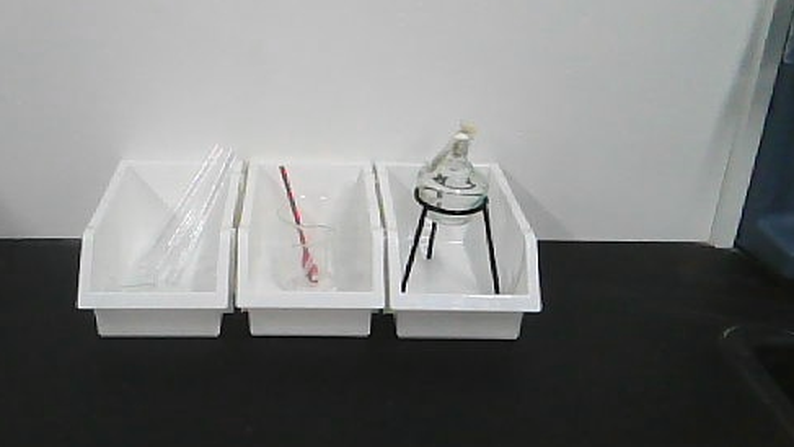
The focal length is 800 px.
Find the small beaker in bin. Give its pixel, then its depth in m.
(318, 237), 1.001 m
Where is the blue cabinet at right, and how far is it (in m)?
(783, 221), 0.992 m
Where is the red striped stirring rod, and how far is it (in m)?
(312, 269), 0.960 m
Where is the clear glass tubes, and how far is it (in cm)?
(193, 221), 99.8 cm
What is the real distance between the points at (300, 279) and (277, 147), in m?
0.169
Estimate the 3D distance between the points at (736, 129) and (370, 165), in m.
0.448
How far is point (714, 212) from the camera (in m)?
1.031
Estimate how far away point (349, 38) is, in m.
0.944
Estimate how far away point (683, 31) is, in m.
0.946
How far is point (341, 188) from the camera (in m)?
1.012
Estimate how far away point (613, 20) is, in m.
0.946
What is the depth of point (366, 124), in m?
0.990
